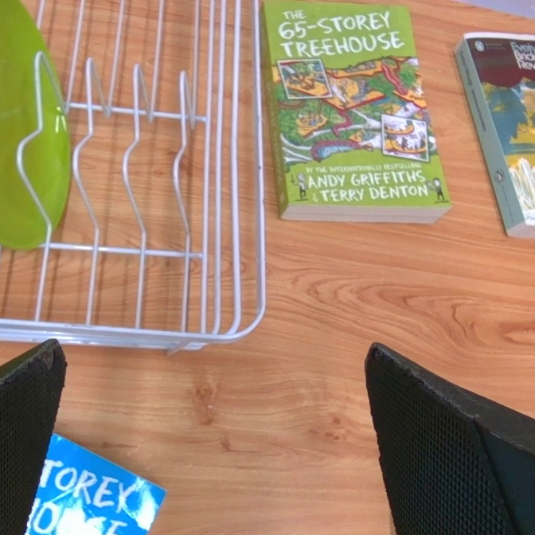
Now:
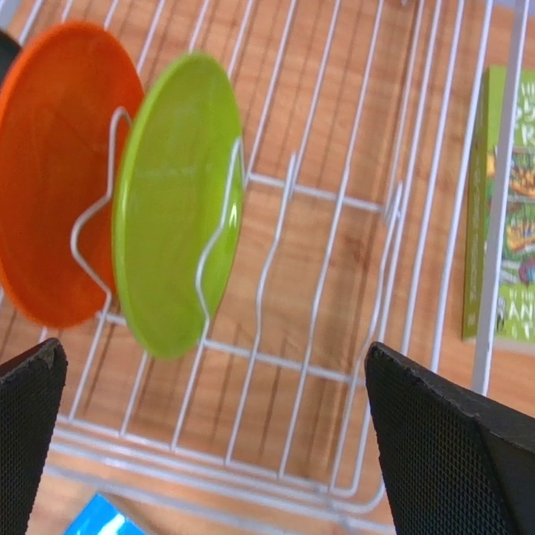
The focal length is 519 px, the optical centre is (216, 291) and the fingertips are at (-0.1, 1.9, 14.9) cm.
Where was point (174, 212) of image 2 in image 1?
out of view
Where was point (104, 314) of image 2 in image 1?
out of view
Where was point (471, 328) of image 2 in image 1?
[283, 204]
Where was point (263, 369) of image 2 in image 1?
[114, 263]
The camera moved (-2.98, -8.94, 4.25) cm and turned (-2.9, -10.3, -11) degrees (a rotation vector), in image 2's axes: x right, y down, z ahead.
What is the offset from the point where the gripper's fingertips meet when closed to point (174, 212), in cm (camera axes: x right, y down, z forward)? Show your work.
Same point in image 1: out of view, so can't triangulate
Depth by eye ~ 23.6 cm
Right of the camera = (x - centre x) * depth / focal length = (174 - 216) * 23.6 / 519 = -1.9 cm
Down from the camera = (y - centre y) * depth / focal length = (212 - 291) * 23.6 / 519 = -3.6 cm
From the fingertips = (right, down, depth) - fingertips = (-1.9, -3.6, 23.6) - (-0.1, 1.9, 14.9) = (-1.8, -5.5, 8.7) cm
Is that point where the fingertips would close? no
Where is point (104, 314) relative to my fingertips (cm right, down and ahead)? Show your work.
Same point in image 1: out of view, so can't triangulate
Depth by eye ~ 30.7 cm
Right of the camera = (x - centre x) * depth / focal length = (104 - 216) * 30.7 / 519 = -6.6 cm
Down from the camera = (y - centre y) * depth / focal length = (314 - 291) * 30.7 / 519 = 1.4 cm
From the fingertips = (right, down, depth) - fingertips = (-6.6, 1.4, 30.7) - (-0.1, 1.9, 14.9) = (-6.5, -0.5, 15.8) cm
Is that point where the fingertips would close? no
